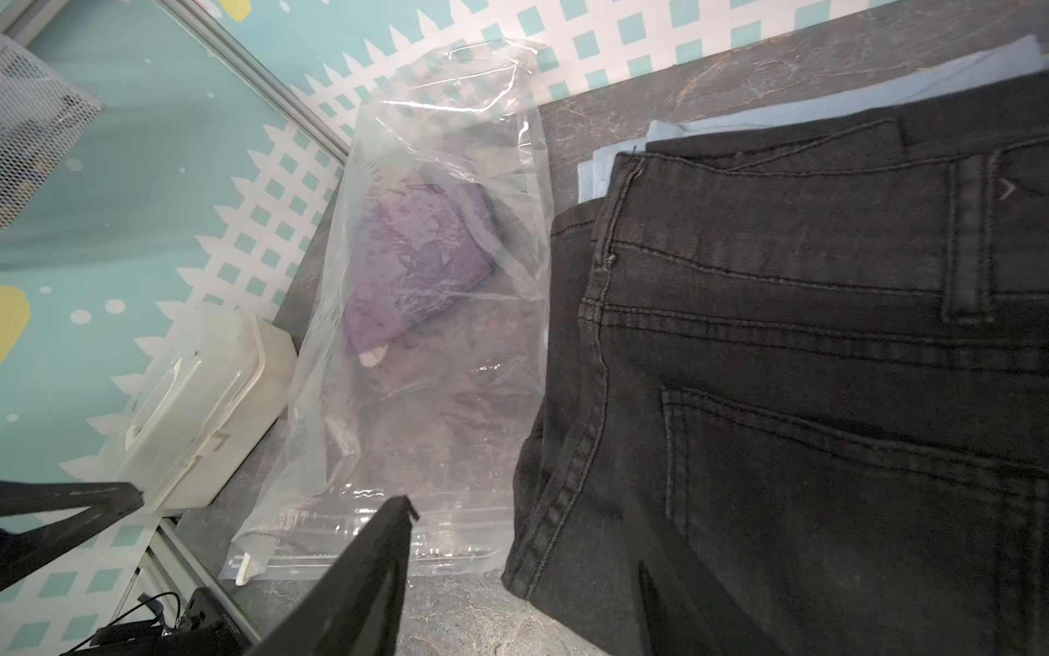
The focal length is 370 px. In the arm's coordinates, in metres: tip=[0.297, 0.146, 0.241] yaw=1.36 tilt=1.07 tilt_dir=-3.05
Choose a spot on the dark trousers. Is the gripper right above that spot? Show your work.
Dark trousers: at (799, 358)
Where the gripper would land: (666, 542)
Offset right in the picture ≈ 0.089 m
Offset up in the picture ≈ 0.065 m
Picture right, in the arm's axes = (cos(yaw), sin(yaw)) = (cos(1.36), sin(1.36)) = (0.209, 0.978)
Picture up, in the arm's axes = (-sin(yaw), cos(yaw)) = (-0.978, 0.209)
Move = offset right · picture right + offset up · picture up = 0.089 · (0.209, 0.978) + 0.065 · (-0.978, 0.209) = (-0.045, 0.101) m
Target = tip + move = (0.297, 0.146) + (-0.045, 0.101) = (0.252, 0.247) m
Length of the move = √((-0.045)² + 0.101²) = 0.111 m
Lined up (within 0.02 m)? 0.111 ≥ 0.02, so no
